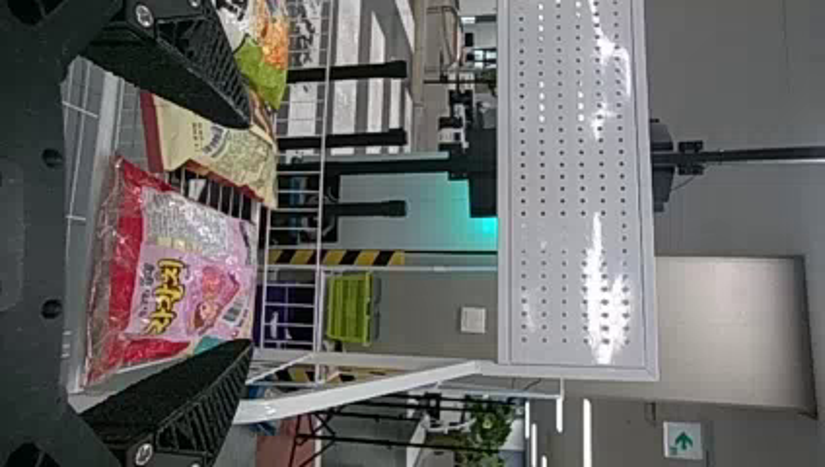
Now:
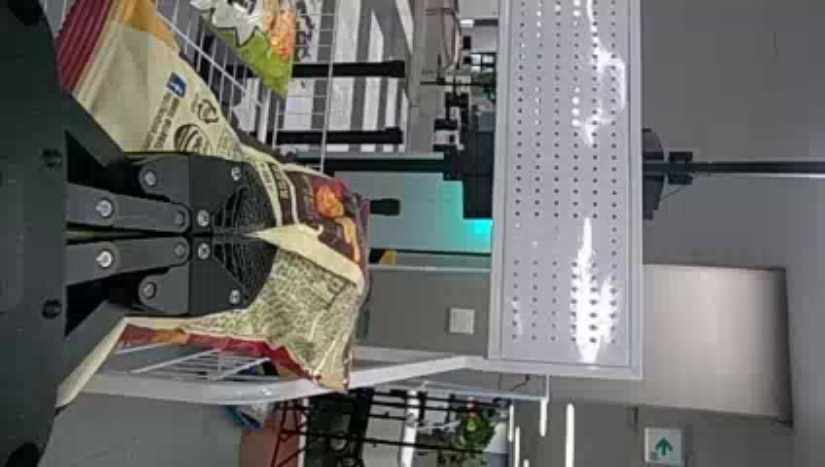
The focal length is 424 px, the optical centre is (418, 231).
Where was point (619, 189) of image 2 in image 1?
[628, 184]
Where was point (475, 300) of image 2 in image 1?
[486, 300]
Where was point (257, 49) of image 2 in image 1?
[249, 58]
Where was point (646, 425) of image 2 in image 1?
[665, 419]
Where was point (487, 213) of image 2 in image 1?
[494, 211]
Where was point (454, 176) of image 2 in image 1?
[459, 175]
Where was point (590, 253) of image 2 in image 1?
[600, 252]
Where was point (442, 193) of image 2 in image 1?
[448, 193]
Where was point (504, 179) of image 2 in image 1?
[508, 179]
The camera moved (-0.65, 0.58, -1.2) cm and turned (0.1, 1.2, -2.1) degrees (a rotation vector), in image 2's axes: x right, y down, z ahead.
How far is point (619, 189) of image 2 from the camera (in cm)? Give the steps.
In image 1: (628, 184)
Lens distortion: small
Without the rotation = (628, 184) rotated by (-0.1, -1.2, 2.1) degrees = (619, 193)
Parallax in y = 193 − 189 = 4 px, too small to triangulate
Depth ≈ 55.5 cm
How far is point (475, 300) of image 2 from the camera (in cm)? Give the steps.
In image 1: (486, 300)
Lens distortion: small
Without the rotation = (486, 300) rotated by (-0.1, -1.2, 2.1) degrees = (474, 303)
Parallax in y = 303 − 300 = 3 px, too small to triangulate
Depth ≈ 220.0 cm
